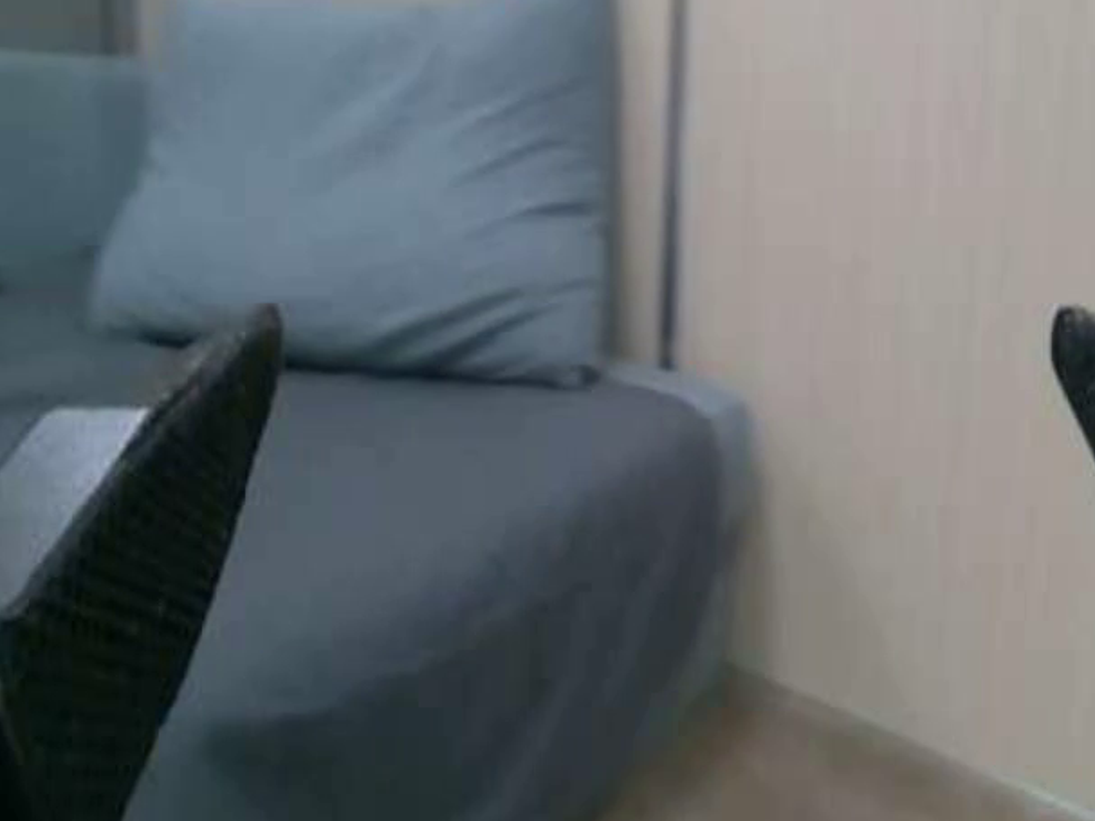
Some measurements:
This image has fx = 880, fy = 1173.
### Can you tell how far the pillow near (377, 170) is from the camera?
103.8 centimetres

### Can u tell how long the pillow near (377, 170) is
59.5 centimetres

